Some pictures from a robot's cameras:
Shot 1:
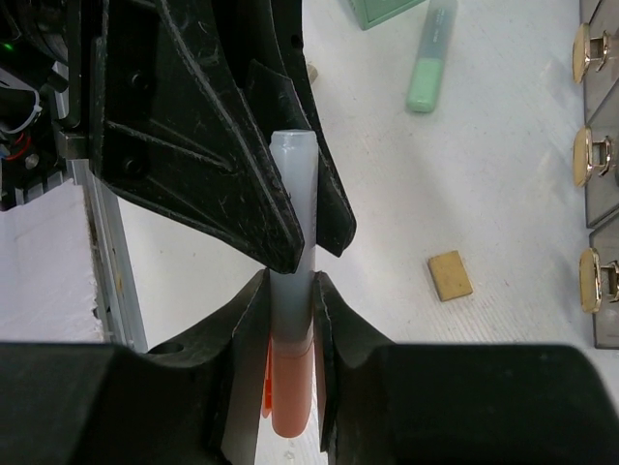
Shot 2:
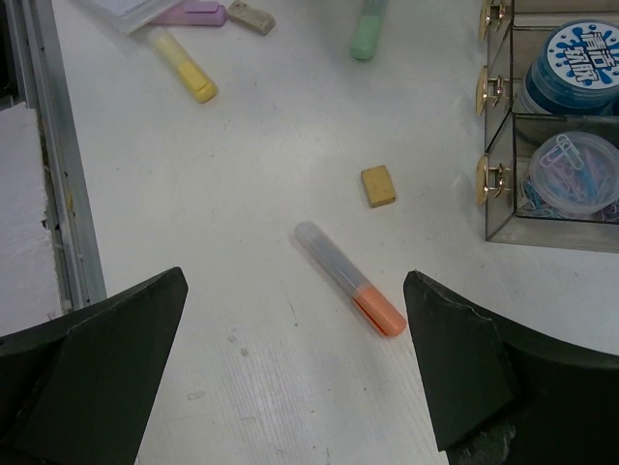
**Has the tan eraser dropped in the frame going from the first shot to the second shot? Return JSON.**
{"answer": "no"}

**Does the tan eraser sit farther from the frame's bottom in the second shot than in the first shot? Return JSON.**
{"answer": "yes"}

